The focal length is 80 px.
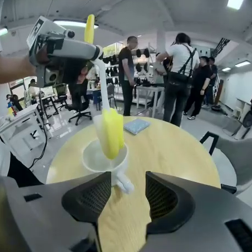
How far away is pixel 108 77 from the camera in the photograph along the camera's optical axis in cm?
316.6

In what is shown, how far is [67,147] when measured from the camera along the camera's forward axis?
299 millimetres

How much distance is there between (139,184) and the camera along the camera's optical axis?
0.181m

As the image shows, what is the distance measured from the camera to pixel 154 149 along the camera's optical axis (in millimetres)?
283

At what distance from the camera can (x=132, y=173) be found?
0.686 feet

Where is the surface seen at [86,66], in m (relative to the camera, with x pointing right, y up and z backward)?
(-0.079, 0.118, -0.142)

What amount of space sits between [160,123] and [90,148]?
0.387 m

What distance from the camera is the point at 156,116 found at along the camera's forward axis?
7.297 feet

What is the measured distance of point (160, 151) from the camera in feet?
0.894

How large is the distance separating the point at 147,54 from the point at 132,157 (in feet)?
8.720

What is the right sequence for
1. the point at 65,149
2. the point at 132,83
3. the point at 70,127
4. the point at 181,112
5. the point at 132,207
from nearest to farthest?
the point at 132,207 → the point at 65,149 → the point at 181,112 → the point at 132,83 → the point at 70,127

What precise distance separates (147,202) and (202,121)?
302.9cm

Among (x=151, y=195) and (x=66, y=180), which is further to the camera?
(x=66, y=180)

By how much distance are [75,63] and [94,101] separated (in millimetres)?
2596

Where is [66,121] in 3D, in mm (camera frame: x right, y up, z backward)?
(-1667, 140, -2110)

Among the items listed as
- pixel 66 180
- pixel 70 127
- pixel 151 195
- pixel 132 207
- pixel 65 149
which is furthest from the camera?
pixel 70 127

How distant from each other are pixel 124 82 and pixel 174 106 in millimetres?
1041

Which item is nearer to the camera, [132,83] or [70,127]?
[132,83]

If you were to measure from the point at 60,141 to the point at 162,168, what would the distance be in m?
1.859

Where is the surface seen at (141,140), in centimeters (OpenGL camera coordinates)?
(6.2, -6.0, -32.6)

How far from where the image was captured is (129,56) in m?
1.357

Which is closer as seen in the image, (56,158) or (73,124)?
(56,158)

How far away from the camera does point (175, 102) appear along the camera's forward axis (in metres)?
1.133
